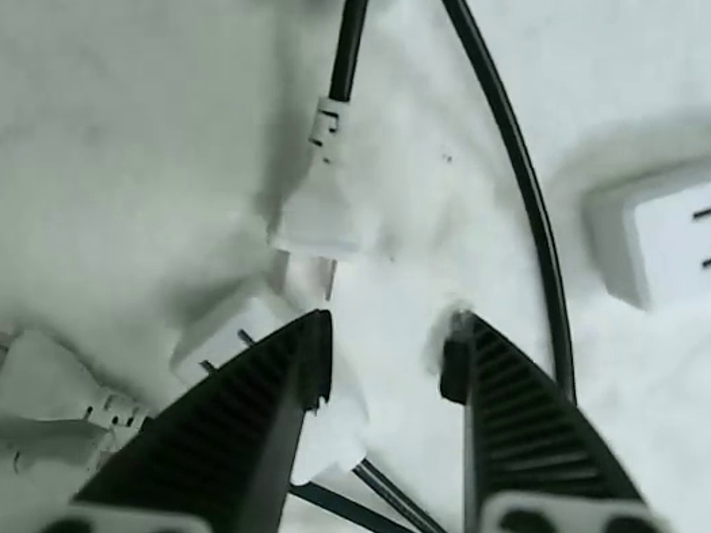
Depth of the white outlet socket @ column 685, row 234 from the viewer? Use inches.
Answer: About 5.5 in from the camera.
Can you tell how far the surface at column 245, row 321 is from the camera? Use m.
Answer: Around 0.146 m.
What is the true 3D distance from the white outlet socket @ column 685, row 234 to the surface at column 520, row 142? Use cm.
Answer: Best guess: 4.4 cm.
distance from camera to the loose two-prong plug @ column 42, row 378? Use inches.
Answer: That's 6.3 in.
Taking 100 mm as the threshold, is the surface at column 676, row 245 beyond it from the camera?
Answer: Yes
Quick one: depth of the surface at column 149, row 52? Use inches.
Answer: The depth is 6.1 in.
